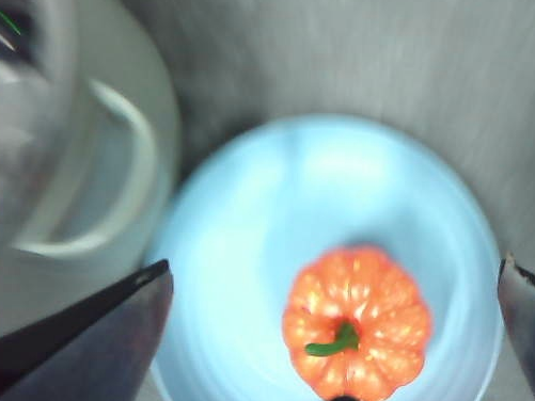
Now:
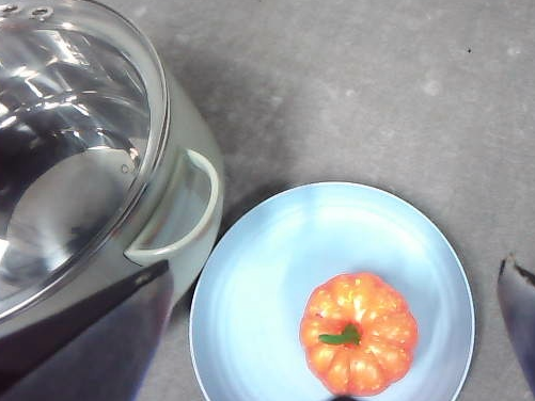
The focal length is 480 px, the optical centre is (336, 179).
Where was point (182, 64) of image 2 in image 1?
out of view
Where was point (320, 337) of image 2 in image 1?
[308, 346]
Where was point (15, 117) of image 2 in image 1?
out of view
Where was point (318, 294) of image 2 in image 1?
[305, 281]
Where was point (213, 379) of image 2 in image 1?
[176, 375]
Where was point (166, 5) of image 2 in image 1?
out of view
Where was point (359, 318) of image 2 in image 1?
[358, 314]
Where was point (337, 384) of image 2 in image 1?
[330, 395]
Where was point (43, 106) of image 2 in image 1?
out of view
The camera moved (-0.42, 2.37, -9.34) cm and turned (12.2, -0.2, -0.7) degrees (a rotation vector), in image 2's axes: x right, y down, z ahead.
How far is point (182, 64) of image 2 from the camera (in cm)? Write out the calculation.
Match in image 1: out of view, so can't triangulate
Estimated depth ≈ 47.7 cm
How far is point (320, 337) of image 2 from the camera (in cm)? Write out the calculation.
Match in image 1: (308, 346)
Lens distortion: small
With the camera's turn undone = (308, 346) rotated by (-12.2, 0.2, 0.7) degrees = (304, 471)
Parallax in y = 471 - 337 = 134 px
Pixels from centre = 471 - 179 = 292 px
Depth = (focal length · move down - pixels from centre · move ahead) / parallax = (480 · 2.37 - 292 · (-9.34)) / 134 = (1137.6 - (-2727.28)) / 134 = 3864.88 / 134 = 28.8 cm
